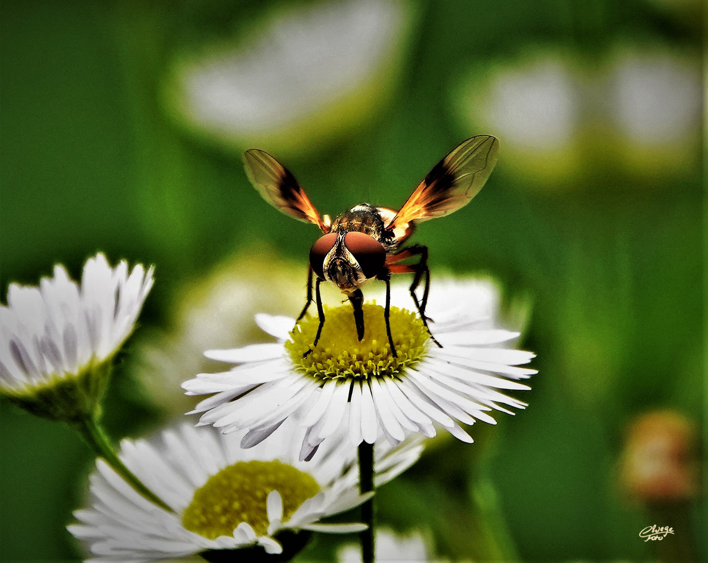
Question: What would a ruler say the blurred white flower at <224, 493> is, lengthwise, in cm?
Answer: Approximately 1.7 centimeters

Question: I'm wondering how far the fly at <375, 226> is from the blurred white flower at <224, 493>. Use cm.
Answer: Approximately 1.5 centimeters

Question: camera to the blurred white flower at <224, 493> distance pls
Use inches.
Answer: Approximately 2.2 inches

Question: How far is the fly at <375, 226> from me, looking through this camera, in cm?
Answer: Approximately 5.6 centimeters

